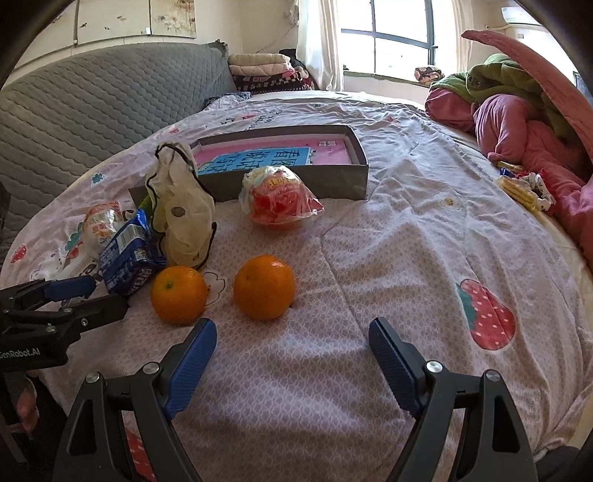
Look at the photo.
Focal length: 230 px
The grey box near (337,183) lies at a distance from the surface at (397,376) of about seven inches.
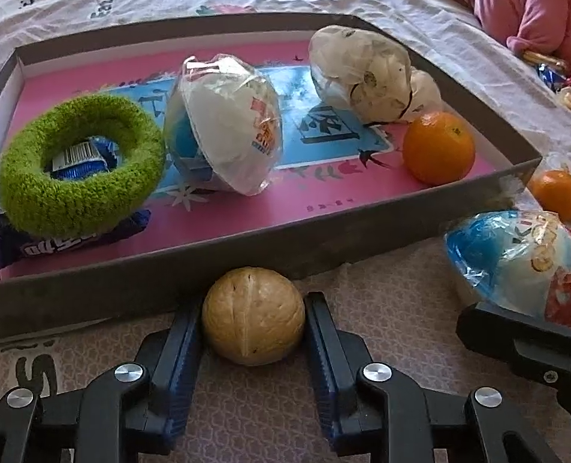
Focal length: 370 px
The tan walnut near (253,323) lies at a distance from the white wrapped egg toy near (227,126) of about three inches.
